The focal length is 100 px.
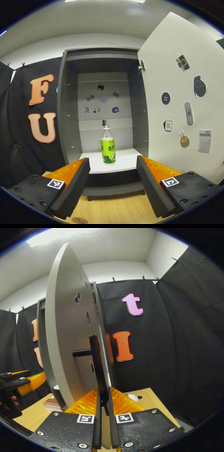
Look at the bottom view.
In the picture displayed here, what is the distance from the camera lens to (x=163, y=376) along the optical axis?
94.8 centimetres

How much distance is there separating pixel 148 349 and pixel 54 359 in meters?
0.915

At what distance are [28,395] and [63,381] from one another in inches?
42.91

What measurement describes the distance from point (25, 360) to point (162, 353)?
128.6cm

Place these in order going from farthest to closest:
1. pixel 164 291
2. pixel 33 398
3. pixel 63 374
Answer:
pixel 164 291 → pixel 33 398 → pixel 63 374

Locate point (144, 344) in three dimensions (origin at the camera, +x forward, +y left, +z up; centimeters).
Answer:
(90.5, -30.7, -5.0)

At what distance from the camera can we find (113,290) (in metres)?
0.944

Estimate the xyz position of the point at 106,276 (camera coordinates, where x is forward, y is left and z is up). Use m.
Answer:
(1.107, 0.048, 0.987)

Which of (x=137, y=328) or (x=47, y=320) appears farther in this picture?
(x=137, y=328)

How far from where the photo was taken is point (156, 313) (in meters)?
0.943

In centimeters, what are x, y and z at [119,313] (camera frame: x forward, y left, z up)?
(90.4, -7.5, 27.8)

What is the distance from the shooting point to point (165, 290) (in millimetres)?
916

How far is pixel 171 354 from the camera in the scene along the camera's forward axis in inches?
37.91

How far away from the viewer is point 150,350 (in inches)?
35.87

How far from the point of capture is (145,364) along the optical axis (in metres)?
0.903

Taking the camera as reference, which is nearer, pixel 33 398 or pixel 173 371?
pixel 33 398

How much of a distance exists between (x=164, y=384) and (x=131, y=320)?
0.899 meters

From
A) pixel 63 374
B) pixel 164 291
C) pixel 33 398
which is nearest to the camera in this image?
pixel 63 374

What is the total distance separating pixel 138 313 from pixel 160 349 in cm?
46.5

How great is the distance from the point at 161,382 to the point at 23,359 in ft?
4.628

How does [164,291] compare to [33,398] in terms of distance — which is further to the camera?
[164,291]

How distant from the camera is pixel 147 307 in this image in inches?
36.93

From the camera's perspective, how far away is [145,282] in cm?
97.1
